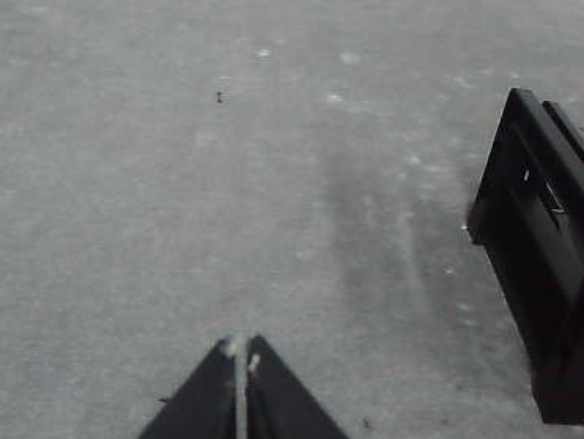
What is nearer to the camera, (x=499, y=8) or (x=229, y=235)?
(x=229, y=235)

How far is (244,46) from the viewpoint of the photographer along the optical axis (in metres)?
0.538

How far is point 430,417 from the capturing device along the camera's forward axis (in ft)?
0.878

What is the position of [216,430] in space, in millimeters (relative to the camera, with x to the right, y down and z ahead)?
(-10, 27, 92)

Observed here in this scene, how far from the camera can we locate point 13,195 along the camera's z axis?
0.352 m

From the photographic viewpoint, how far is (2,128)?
1.328 feet

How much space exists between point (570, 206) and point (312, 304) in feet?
0.360

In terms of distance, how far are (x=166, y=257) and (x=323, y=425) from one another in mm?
241

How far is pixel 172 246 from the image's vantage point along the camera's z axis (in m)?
0.333

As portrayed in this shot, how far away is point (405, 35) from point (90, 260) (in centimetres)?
36.7

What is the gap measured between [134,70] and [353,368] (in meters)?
0.291

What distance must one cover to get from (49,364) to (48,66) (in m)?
0.275

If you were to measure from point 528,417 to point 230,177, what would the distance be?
19.0 centimetres

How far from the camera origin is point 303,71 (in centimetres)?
50.9

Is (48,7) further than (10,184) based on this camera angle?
Yes

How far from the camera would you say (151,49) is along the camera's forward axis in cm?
51.7

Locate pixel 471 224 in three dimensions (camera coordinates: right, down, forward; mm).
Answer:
(89, 2, 366)

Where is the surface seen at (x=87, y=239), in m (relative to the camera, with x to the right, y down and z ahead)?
(-0.096, 0.010, 0.330)

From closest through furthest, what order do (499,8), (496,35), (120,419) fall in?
(120,419)
(496,35)
(499,8)

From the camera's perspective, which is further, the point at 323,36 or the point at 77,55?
the point at 323,36

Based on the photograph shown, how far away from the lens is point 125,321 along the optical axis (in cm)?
28.9

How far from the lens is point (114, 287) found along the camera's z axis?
30.5cm

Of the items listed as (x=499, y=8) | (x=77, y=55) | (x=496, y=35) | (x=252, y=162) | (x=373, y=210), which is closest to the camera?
(x=373, y=210)
